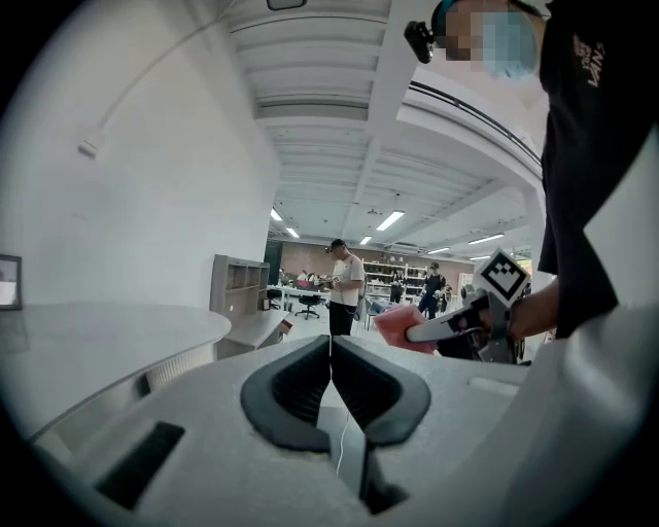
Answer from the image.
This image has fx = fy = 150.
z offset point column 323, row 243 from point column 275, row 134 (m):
3.51
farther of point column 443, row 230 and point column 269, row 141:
point column 443, row 230
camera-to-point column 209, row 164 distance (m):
0.83
